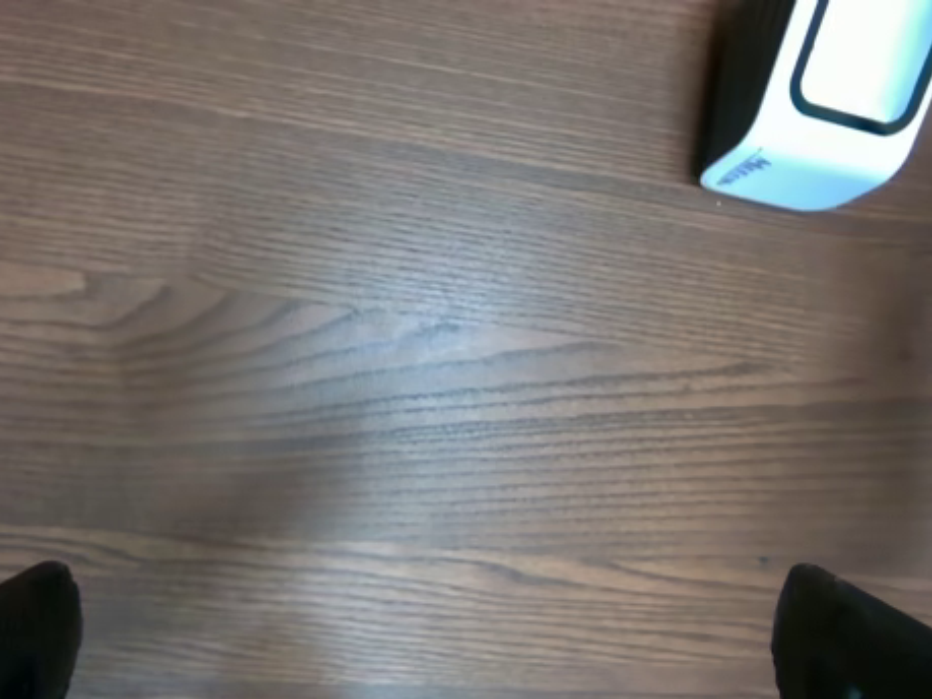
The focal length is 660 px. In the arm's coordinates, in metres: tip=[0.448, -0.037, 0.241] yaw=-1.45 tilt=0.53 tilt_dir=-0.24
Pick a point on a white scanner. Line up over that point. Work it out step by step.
White scanner: pixel (835, 61)
Going straight down, the gripper lands at: (319, 449)
Error right in the picture ≈ 0.240 m
Error up in the picture ≈ 0.191 m
Picture right, in the arm's axes = (cos(yaw), sin(yaw)) = (cos(-1.45), sin(-1.45)) = (0.121, -0.993)
Picture up, in the arm's axes = (-sin(yaw), cos(yaw)) = (0.993, 0.121)
Move = error right × picture right + error up × picture up = 0.240 × (0.121, -0.993) + 0.191 × (0.993, 0.121) = (0.219, -0.215) m
New position = tip + move = (0.448, -0.037) + (0.219, -0.215) = (0.667, -0.252) m
Distance to move = √(0.219² + (-0.215)²) = 0.307 m
Lined up before moving (within 0.02 m)? 0.307 ≥ 0.02, so no
